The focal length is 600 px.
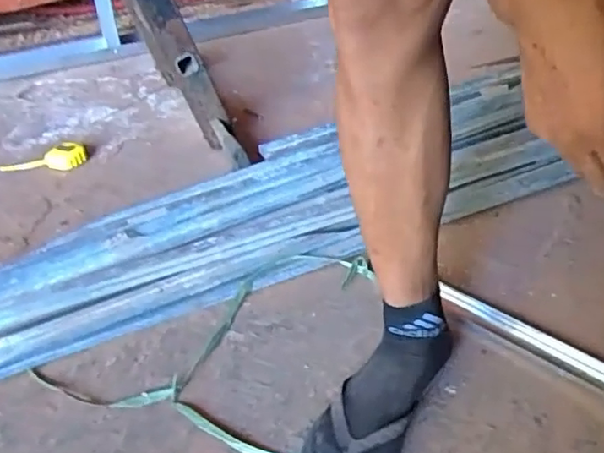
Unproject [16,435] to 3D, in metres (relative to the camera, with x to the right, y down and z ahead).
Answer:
(-0.337, 0.247, 0.697)

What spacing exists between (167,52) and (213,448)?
0.664m

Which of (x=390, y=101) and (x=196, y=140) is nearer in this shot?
(x=390, y=101)

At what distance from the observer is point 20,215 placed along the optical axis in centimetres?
103.9

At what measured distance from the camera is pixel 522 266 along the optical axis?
848 mm

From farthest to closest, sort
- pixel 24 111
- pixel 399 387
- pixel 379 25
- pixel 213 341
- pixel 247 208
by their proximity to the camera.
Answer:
pixel 24 111 > pixel 247 208 > pixel 213 341 > pixel 399 387 > pixel 379 25

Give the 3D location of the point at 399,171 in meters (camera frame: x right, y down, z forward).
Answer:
(0.088, -0.049, 0.542)

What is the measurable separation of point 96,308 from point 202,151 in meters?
0.440

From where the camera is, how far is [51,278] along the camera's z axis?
825 mm

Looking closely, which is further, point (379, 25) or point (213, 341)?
point (213, 341)

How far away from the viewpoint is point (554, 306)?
784 millimetres

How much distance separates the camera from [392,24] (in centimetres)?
45.3

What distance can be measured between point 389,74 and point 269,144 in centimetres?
61.4

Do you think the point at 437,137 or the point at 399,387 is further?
the point at 399,387

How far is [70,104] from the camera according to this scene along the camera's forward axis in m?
1.369

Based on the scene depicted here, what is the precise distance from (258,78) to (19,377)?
40.60 inches

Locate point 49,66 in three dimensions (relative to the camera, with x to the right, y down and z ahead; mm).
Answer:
(-609, -383, 1483)

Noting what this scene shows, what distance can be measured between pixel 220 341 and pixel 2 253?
1.383 ft

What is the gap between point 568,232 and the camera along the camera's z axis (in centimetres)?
89.6

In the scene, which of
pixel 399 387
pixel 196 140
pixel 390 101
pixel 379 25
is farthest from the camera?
pixel 196 140

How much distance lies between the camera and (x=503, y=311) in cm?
78.9

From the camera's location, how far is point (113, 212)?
1033 mm

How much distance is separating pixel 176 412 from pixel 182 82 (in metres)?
0.588
